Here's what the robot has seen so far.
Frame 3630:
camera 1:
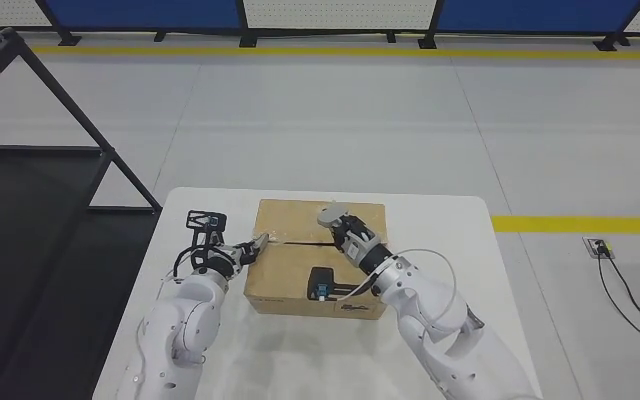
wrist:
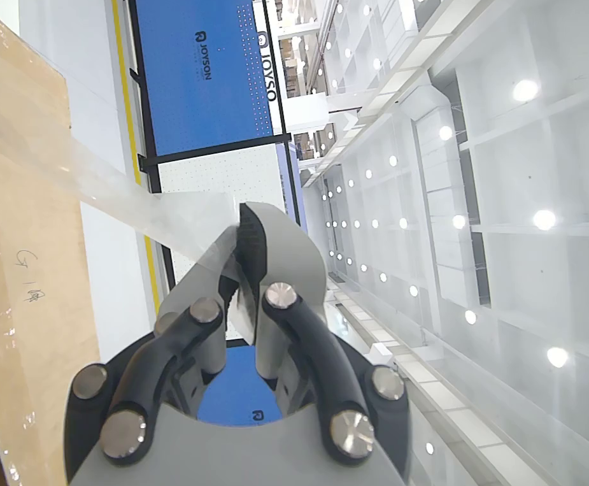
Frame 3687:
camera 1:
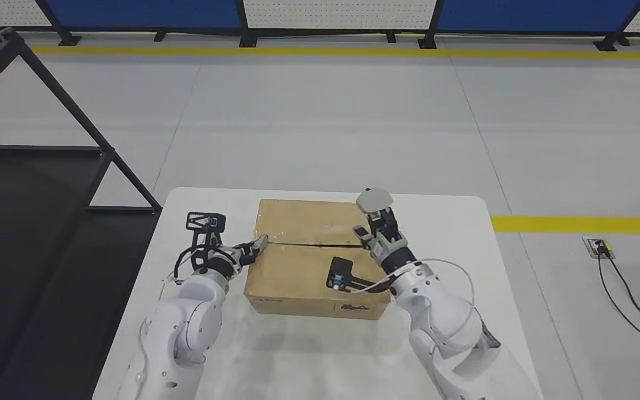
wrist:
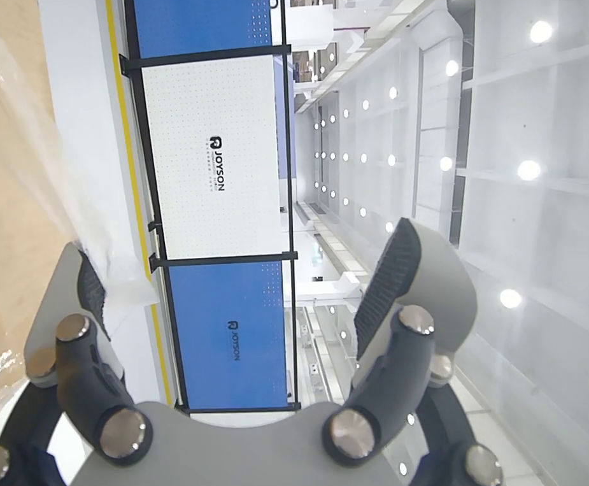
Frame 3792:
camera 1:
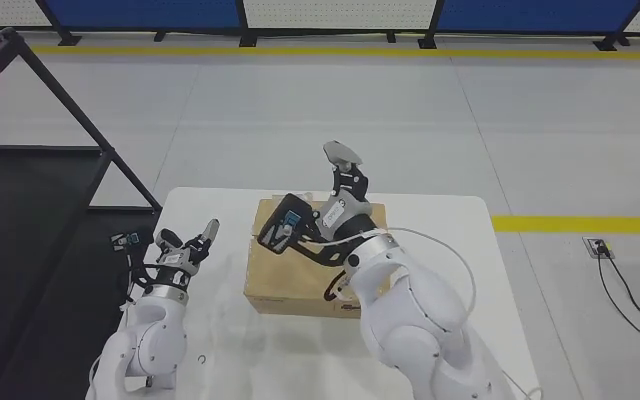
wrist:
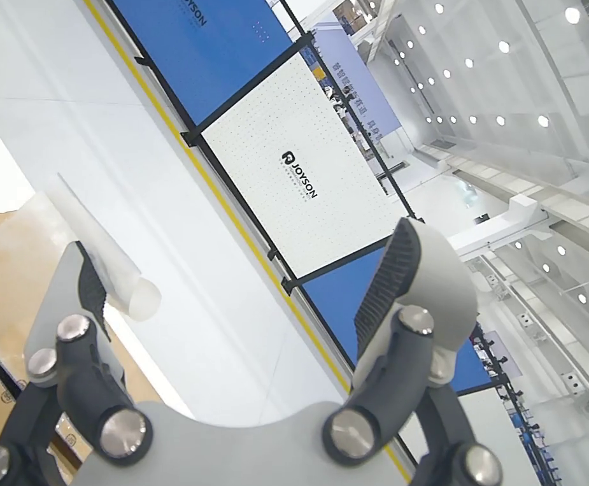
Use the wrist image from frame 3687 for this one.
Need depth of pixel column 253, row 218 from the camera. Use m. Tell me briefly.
2.39 m or so.

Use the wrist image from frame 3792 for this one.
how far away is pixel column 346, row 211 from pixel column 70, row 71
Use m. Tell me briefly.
Straight line: 2.03 m.

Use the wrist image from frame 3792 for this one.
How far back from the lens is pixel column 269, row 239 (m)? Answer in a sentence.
The depth is 2.62 m.

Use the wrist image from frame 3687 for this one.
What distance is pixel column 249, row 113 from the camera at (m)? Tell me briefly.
Approximately 2.14 m.

